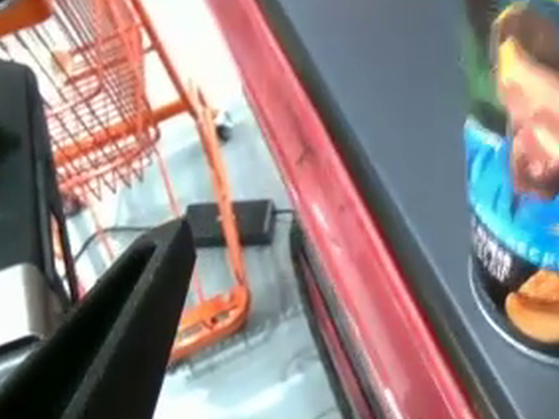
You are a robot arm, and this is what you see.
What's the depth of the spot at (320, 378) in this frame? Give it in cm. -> Approximately 121 centimetres.
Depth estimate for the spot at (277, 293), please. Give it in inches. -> Approximately 54 inches.
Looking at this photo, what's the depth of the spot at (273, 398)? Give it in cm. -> Approximately 123 centimetres.
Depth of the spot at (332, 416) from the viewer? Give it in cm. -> Approximately 115 centimetres.
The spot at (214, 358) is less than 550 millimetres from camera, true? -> No.
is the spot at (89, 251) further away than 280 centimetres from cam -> No.
